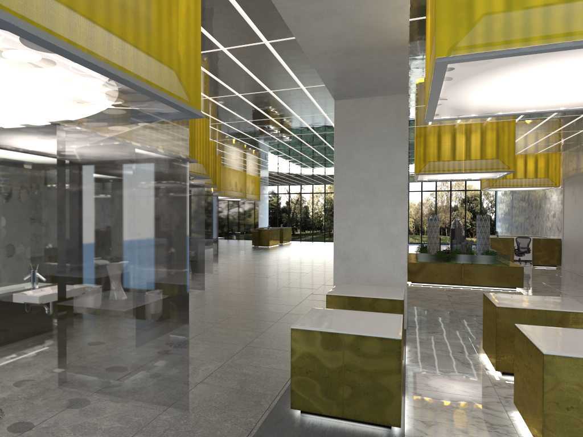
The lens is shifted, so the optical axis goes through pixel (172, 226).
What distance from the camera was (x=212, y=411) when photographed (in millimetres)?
6371

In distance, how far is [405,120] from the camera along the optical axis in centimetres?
1104

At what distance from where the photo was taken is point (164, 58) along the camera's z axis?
5416 millimetres

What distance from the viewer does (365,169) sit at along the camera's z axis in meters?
11.4

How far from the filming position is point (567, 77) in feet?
18.1

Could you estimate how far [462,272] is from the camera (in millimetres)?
17717

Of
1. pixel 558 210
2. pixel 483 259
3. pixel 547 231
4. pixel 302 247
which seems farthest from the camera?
pixel 302 247

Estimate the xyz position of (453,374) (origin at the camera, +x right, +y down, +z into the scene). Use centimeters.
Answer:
(454, 242, 790)

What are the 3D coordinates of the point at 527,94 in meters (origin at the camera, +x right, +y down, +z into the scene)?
(4.56, -1.70, 6.25)

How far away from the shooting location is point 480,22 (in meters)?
4.75

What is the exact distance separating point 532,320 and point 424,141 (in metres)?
11.9

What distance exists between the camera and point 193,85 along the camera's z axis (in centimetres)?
615

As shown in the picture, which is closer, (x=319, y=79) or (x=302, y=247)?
(x=319, y=79)

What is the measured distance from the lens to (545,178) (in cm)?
2511

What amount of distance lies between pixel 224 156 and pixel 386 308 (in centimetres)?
1911

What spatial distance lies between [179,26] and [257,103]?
29.3 feet

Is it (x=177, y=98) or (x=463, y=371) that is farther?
(x=463, y=371)

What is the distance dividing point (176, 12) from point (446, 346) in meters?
8.23

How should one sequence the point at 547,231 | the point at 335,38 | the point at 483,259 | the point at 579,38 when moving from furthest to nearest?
the point at 547,231, the point at 483,259, the point at 335,38, the point at 579,38

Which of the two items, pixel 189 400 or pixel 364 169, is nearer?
pixel 189 400

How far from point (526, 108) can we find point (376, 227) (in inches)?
182

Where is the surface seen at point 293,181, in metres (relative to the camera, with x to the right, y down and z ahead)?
(11.24, -4.18, 45.44)

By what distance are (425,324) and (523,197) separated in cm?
2822
